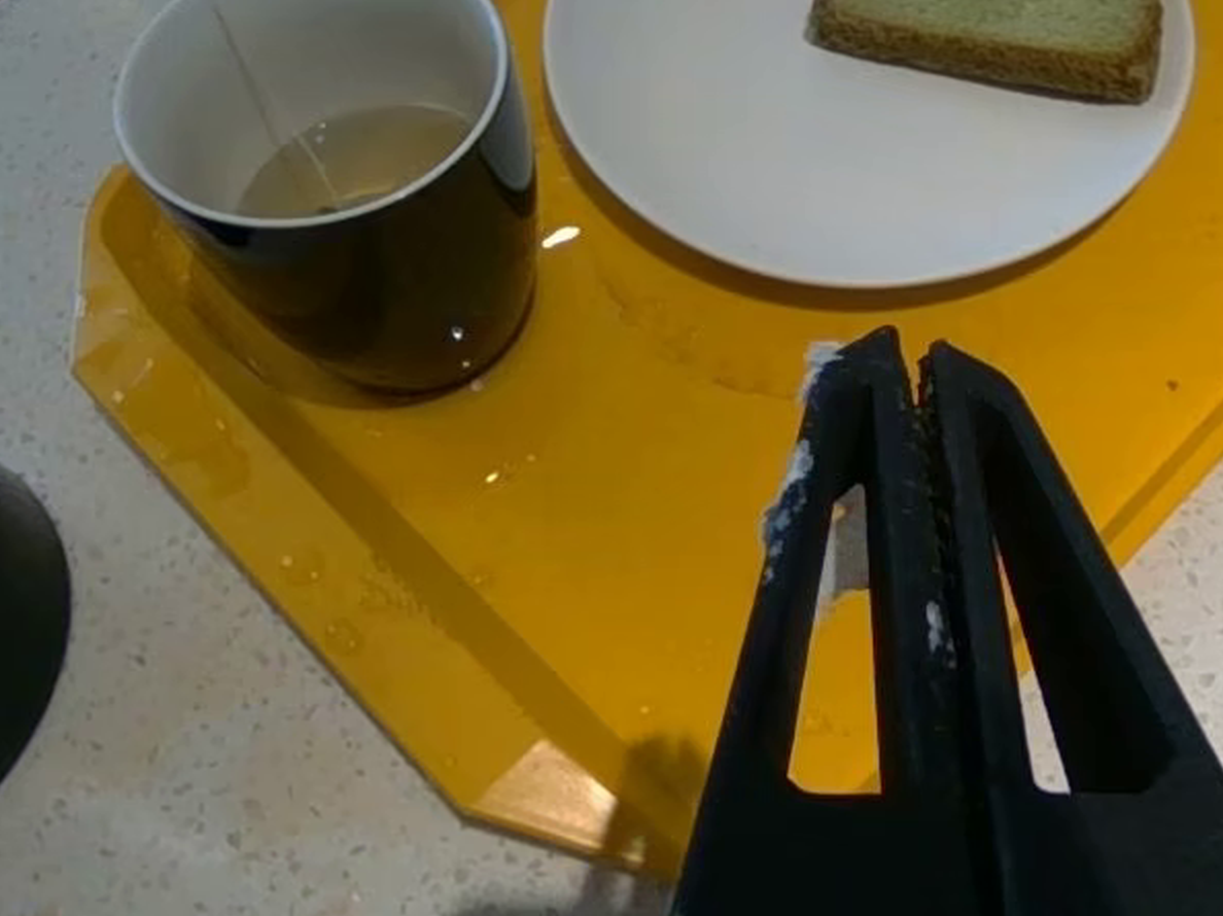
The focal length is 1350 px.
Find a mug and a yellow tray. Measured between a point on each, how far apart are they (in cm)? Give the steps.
Mug: at (324, 29), depth ≈ 33.9 cm
Yellow tray: at (499, 534), depth ≈ 35.6 cm
Difference across the image ≈ 13.5 cm
Depth difference = 35.6 − 33.9 = 1.7 cm
Straight-line distance = √(difference across the image² + depth difference²) = √(13.5² + 1.7²) = 13.6 cm
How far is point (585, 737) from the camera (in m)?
0.322
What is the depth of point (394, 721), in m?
0.305
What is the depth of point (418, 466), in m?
0.365
